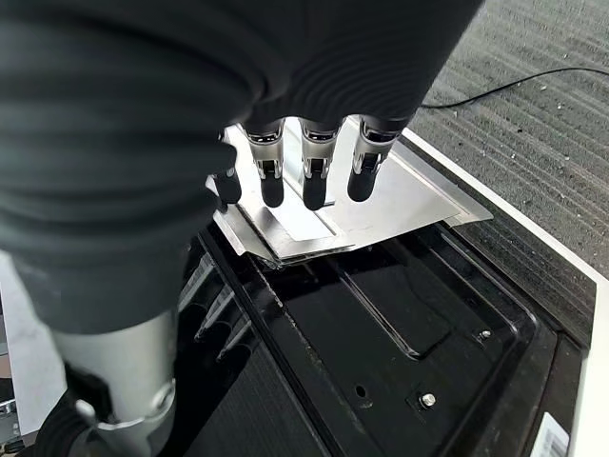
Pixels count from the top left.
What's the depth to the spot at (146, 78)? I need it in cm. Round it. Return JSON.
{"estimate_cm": 4}
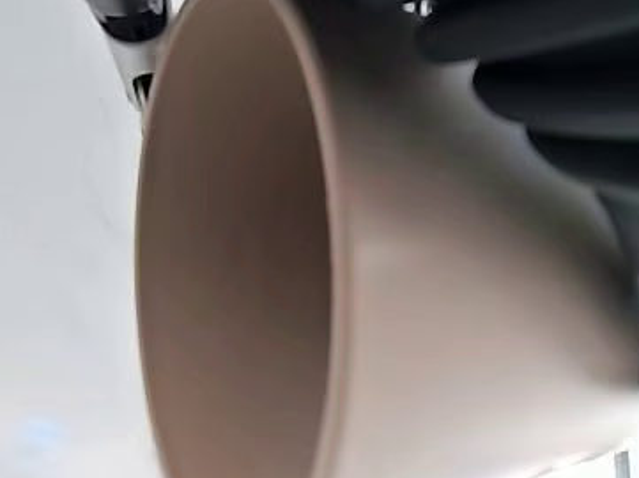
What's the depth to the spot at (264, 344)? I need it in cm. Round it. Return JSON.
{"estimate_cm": 13}
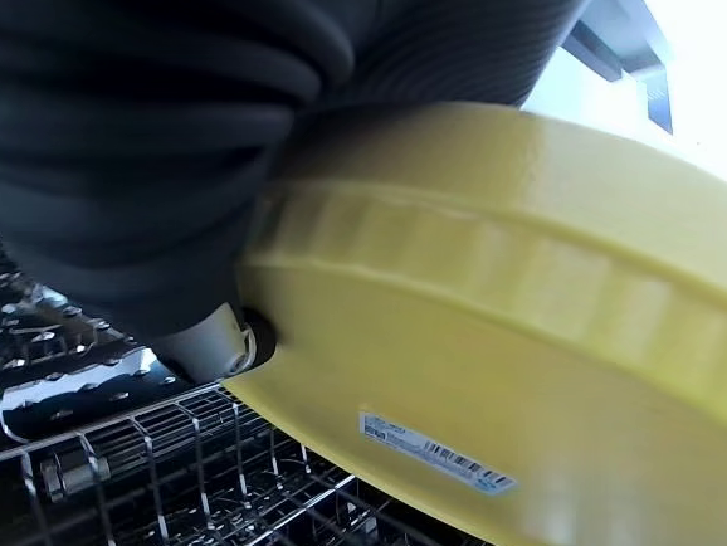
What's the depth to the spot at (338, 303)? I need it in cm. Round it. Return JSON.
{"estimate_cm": 10}
